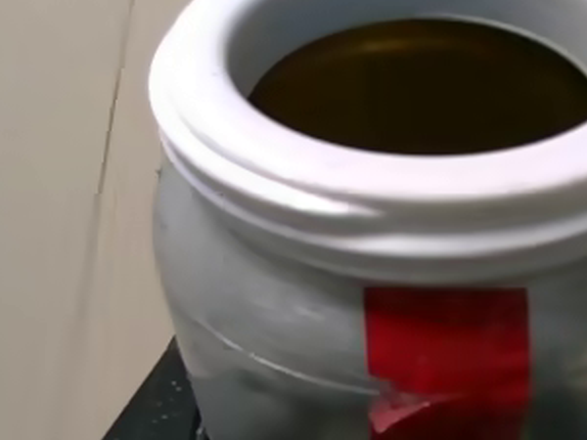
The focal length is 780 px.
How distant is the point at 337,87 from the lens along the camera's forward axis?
89mm

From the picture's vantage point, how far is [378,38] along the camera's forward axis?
0.284ft

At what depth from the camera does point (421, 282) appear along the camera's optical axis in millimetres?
59

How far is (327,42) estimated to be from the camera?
3.38 inches

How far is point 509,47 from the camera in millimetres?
83

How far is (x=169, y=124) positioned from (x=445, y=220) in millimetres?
25

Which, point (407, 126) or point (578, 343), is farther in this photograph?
point (407, 126)

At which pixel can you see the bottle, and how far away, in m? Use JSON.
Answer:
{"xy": [435, 259], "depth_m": 0.057}

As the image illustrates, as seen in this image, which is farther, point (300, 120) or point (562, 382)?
point (300, 120)

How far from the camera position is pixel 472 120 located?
0.09 m

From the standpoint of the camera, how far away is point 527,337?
0.200ft

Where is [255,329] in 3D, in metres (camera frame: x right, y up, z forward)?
(-0.003, -0.010, 0.067)

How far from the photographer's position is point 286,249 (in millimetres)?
62

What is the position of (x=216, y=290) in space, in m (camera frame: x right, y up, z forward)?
(-0.007, -0.006, 0.068)

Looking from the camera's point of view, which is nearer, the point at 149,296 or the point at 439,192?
the point at 439,192

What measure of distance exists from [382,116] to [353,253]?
0.120 ft
